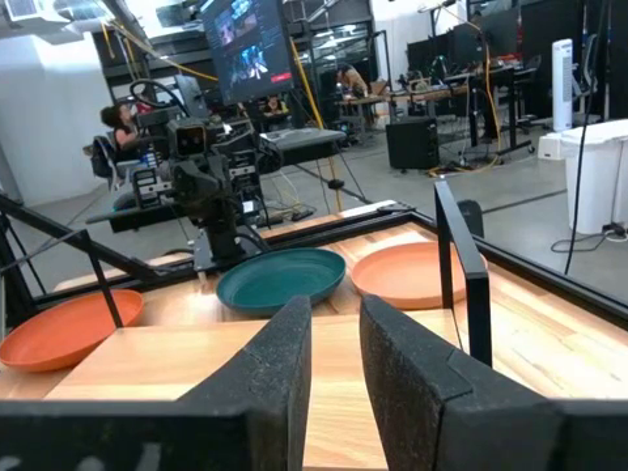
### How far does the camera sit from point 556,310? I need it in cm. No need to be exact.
49cm

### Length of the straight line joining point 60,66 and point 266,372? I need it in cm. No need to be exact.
571cm

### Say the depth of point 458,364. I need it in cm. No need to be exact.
7cm

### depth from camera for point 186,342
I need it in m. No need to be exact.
0.44m

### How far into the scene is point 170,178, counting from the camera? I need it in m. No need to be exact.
0.57m

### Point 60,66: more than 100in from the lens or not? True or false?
true

